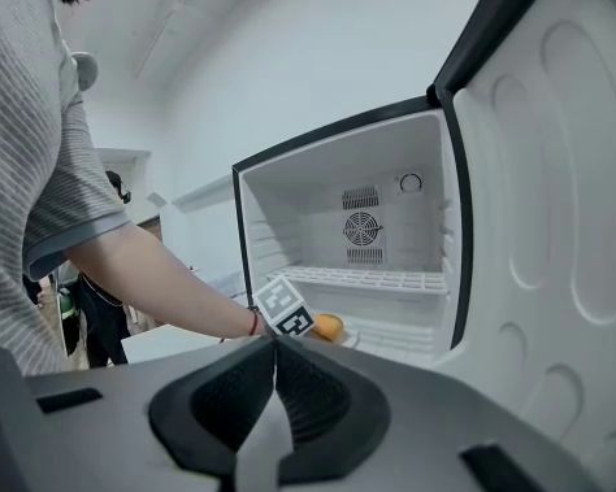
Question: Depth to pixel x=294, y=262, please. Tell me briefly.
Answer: I'd say 542mm.

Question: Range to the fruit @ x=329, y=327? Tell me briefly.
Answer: 414mm from the camera.

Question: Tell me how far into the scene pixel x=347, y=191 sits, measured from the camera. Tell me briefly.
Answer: Maybe 493mm.

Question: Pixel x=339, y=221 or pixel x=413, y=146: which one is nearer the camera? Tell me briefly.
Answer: Pixel x=413, y=146 is in front.

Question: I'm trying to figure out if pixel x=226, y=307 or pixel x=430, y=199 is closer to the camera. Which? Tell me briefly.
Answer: Pixel x=226, y=307 is closer.

